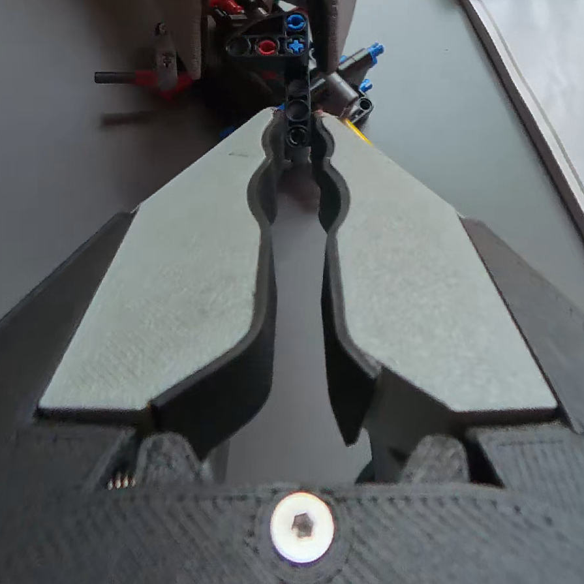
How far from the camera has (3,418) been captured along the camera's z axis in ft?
0.226

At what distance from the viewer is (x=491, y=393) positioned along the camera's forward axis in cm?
7.1

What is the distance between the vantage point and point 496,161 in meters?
0.230

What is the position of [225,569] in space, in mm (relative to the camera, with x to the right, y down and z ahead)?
(-6, 23, 54)

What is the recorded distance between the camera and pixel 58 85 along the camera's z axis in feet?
0.678

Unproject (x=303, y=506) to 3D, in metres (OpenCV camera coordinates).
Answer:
(0.001, 0.019, 0.059)

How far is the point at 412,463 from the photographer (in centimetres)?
6.5

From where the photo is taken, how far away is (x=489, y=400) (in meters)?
0.070

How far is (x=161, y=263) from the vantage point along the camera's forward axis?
87 millimetres

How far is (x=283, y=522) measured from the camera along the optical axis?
0.058 meters

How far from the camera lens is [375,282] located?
8.4cm
